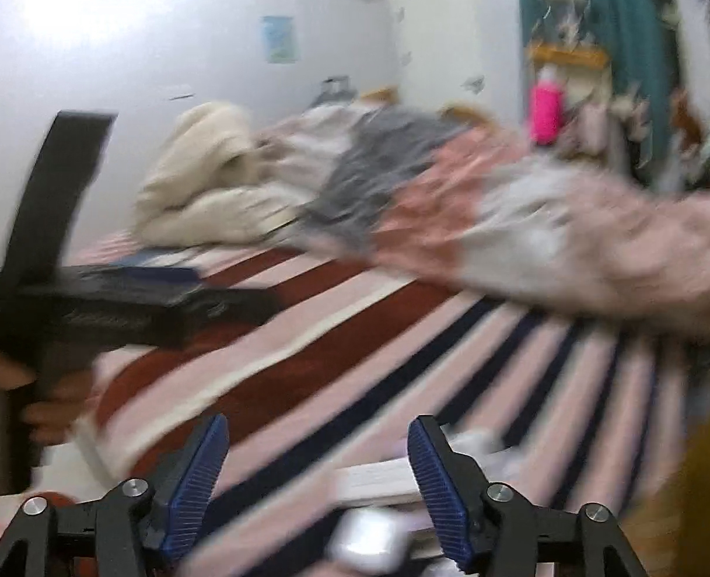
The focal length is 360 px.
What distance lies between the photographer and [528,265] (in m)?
0.469

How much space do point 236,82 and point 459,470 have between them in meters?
2.552

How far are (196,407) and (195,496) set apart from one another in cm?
31.2

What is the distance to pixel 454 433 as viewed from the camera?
314mm

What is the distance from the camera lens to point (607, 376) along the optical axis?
35.6 centimetres

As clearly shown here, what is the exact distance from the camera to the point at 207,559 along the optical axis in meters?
0.205

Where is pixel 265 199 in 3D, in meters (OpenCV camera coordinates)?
(-0.179, -0.186, 0.706)

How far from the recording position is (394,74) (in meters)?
2.966

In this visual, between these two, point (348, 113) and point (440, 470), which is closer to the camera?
point (440, 470)

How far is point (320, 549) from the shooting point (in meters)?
0.220

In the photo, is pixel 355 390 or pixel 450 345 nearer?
pixel 355 390

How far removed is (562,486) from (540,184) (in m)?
0.458

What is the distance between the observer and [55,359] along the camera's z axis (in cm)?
11.9

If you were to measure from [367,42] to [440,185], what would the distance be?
9.489ft

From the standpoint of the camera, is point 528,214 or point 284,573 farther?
point 528,214

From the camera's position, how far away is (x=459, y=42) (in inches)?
97.48

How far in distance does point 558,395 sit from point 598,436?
7.0cm

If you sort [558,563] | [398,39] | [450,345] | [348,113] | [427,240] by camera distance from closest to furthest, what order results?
[558,563]
[450,345]
[427,240]
[348,113]
[398,39]

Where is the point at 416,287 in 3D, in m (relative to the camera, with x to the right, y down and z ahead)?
(0.096, -0.003, 0.553)

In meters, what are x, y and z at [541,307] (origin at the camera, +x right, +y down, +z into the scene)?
(0.283, 0.022, 0.493)

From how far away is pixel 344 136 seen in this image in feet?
2.425

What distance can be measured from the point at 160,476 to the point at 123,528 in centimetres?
2.2

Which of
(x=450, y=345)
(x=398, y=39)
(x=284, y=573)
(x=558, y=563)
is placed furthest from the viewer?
(x=398, y=39)
